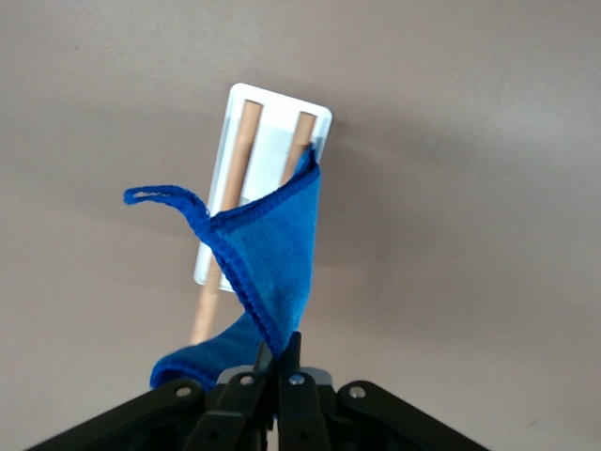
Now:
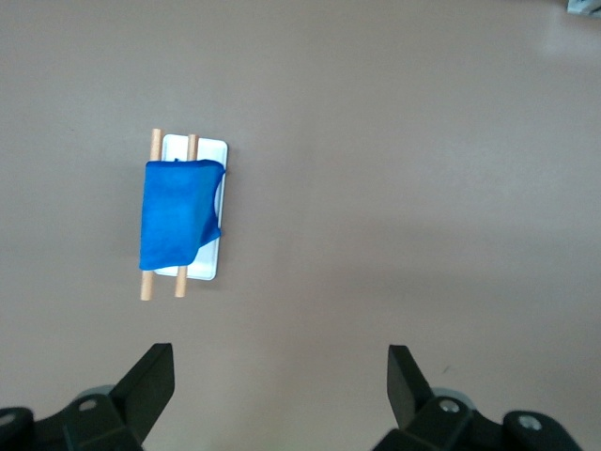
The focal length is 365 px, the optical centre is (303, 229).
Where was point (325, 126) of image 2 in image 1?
[485, 105]
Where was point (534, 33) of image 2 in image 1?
out of view
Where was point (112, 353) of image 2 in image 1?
[131, 362]
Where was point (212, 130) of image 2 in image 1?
[310, 81]
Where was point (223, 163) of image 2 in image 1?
[320, 140]
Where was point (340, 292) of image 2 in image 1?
[436, 327]
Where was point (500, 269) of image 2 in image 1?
out of view
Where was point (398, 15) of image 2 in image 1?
out of view
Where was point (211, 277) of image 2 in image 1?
hidden
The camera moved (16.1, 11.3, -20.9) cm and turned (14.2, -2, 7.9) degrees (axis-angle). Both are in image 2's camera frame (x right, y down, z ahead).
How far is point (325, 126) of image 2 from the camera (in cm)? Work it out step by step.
In image 1: (485, 105)
Lens distortion: small
Without the rotation = (485, 105) rotated by (-14.2, 2, -7.9) degrees = (478, 175)
Parallax in x = 478 - 325 = 153 px
Pixels from centre = 478 - 303 = 175 px
Depth = (focal length * move right - pixels from centre * move ahead) / parallax = (365 * 16.1 - 175 * (-20.9)) / 153 = (5876.5 - (-3657.5)) / 153 = 9534 / 153 = 62.3 cm
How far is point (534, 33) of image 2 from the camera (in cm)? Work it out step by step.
In image 1: out of view, so can't triangulate
Estimated depth ≈ 60.8 cm
